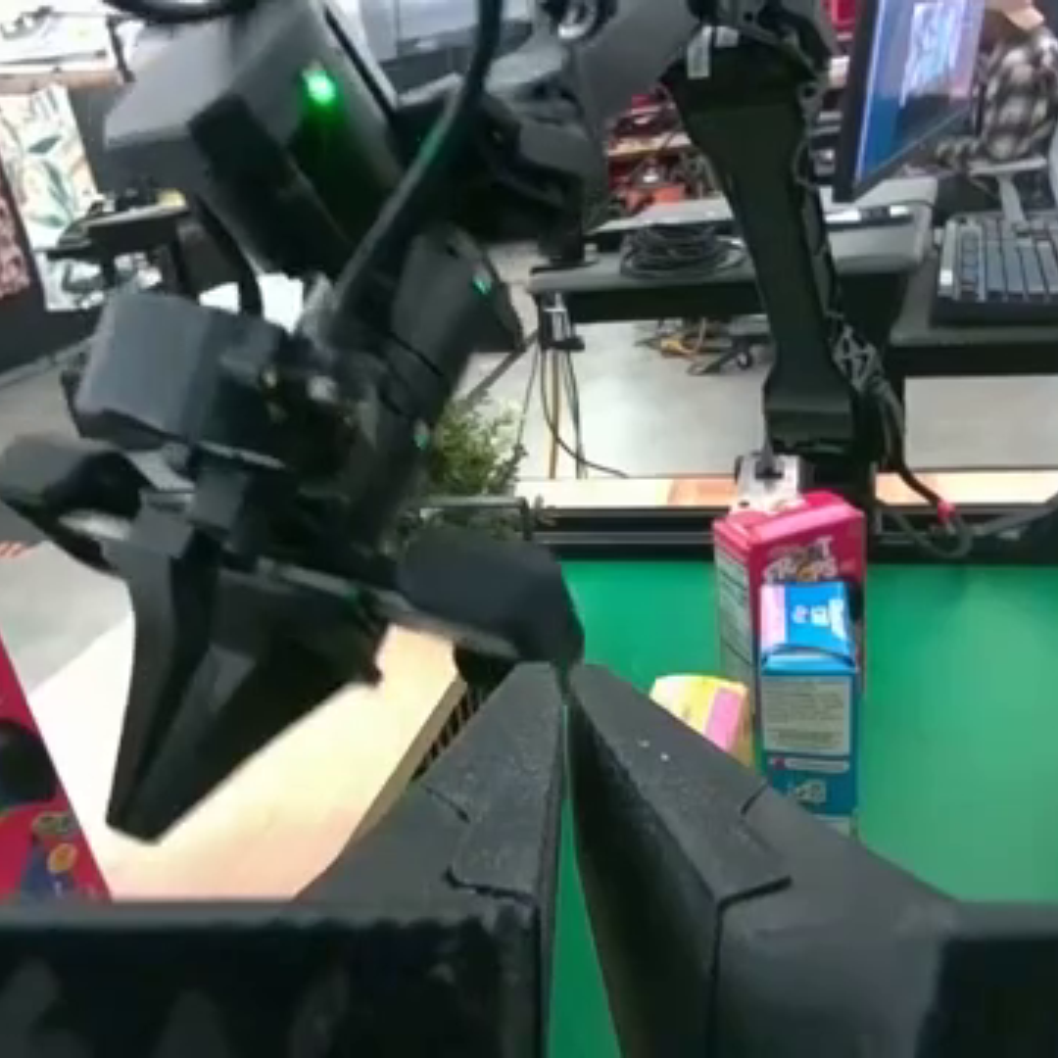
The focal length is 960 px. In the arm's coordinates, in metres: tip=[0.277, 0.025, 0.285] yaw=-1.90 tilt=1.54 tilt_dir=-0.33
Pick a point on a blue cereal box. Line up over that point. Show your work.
Blue cereal box: pixel (809, 665)
Going straight down, the gripper lands: below the image
Error right in the image ≈ 0.113 m
Error up in the image ≈ 0.258 m
Image right, in the arm's axes = (cos(yaw), sin(yaw)) = (cos(-1.90), sin(-1.90)) = (-0.323, -0.946)
Image up, in the arm's axes = (-sin(yaw), cos(yaw)) = (0.946, -0.323)
Move = error right × image right + error up × image up = 0.113 × (-0.323, -0.946) + 0.258 × (0.946, -0.323) = (0.208, -0.190) m
Target = tip + move = (0.277, 0.025) + (0.208, -0.190) = (0.485, -0.165) m
Length of the move = √(0.208² + (-0.190)²) = 0.282 m
Lined up to begin with (within 0.02 m)? 0.282 ≥ 0.02, so no
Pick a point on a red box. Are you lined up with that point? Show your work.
Red box: pixel (797, 542)
Going straight down, the gripper lands: below the image
Error right in the image ≈ 0.146 m
Error up in the image ≈ 0.386 m
Image right, in the arm's axes = (cos(yaw), sin(yaw)) = (cos(-1.90), sin(-1.90)) = (-0.323, -0.946)
Image up, in the arm's axes = (-sin(yaw), cos(yaw)) = (0.946, -0.323)
Move = error right × image right + error up × image up = 0.146 × (-0.323, -0.946) + 0.386 × (0.946, -0.323) = (0.318, -0.263) m
Target = tip + move = (0.277, 0.025) + (0.318, -0.263) = (0.595, -0.238) m
Length of the move = √(0.318² + (-0.263)²) = 0.413 m
Lined up (within 0.02 m)? 0.413 ≥ 0.02, so no
